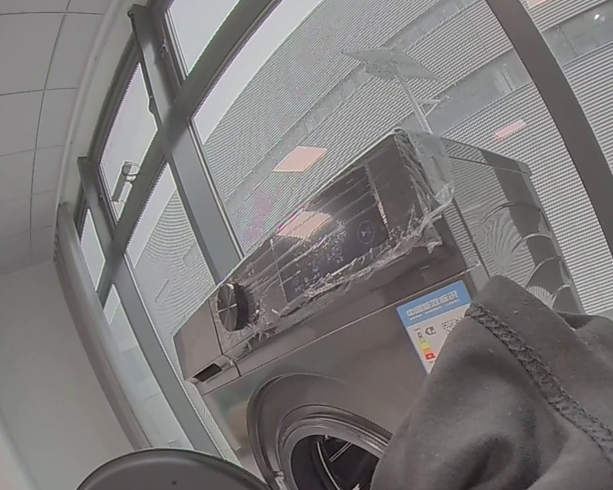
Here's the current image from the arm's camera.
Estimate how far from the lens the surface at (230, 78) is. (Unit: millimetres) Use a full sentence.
From the viewpoint of this photo, the surface at (230, 78) is 1716 mm away.
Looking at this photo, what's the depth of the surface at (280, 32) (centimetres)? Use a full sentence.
The surface at (280, 32) has a depth from the camera of 144.9 cm.
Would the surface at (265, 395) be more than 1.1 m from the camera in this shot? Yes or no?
No
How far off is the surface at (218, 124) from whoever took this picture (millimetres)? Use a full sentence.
From the lens, the surface at (218, 124) is about 1817 mm away.
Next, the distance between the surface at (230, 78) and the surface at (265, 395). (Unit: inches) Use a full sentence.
The 3D distance between the surface at (230, 78) and the surface at (265, 395) comes to 62.9 in.
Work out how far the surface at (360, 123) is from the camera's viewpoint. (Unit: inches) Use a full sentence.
The distance between the lens and the surface at (360, 123) is 47.2 in.
